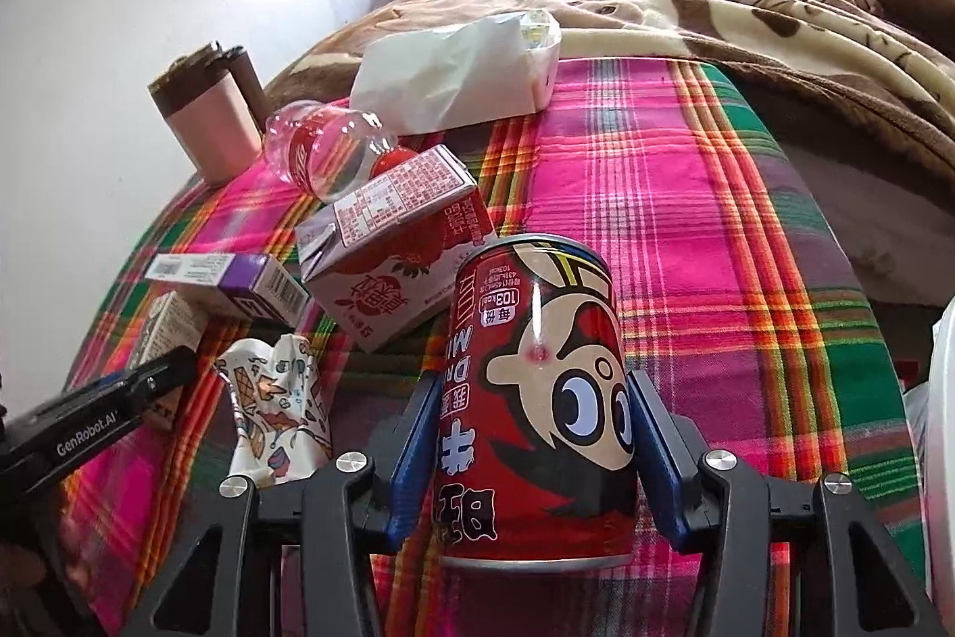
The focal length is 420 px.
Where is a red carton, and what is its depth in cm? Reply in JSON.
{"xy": [383, 255], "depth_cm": 13.6}
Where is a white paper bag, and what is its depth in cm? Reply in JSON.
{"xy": [496, 65], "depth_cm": 22.8}
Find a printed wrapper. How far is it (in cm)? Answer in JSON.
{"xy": [282, 426], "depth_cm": 11.9}
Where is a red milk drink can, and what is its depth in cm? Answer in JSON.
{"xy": [533, 475], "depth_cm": 7.7}
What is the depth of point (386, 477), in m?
0.071
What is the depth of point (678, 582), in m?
0.090
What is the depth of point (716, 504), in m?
0.065
